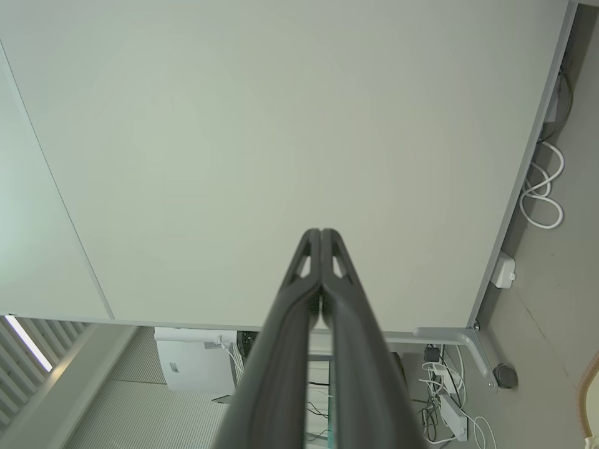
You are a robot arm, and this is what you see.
1. Tell me how far it is between the spot at (115, 108) and the spot at (586, 327). Give it in centimetres. Answer in JSON.
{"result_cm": 109.0}
2. Tell me how far it is between the spot at (175, 405) and the spot at (500, 274). Give it in centimetres. Answer in JSON.
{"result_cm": 244.7}
3. Tell me how far it is between the spot at (357, 58) and the spot at (184, 410). Give it in centimetres. Answer in JSON.
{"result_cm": 262.6}
4. Compute the depth of the spot at (175, 405) in camera coordinates. Give it in centimetres. Answer in JSON.
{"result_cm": 232.2}
5. Please tell me the depth of the spot at (357, 58) as seen from the camera. Give it in centimetres. Answer in JSON.
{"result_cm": 58.8}
